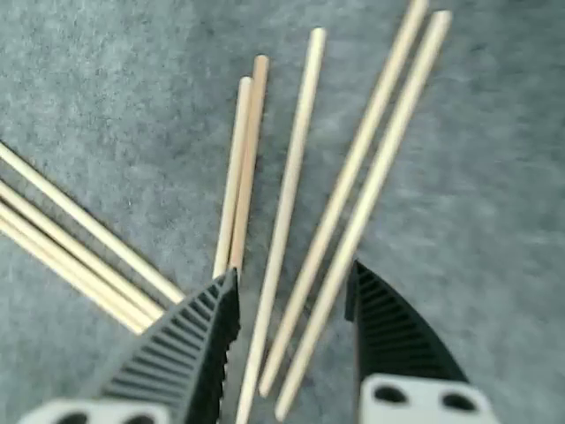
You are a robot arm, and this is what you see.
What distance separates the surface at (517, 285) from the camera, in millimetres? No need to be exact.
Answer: 143mm
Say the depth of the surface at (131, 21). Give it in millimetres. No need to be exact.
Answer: 147mm
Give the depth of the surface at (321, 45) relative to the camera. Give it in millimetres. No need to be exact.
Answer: 141mm
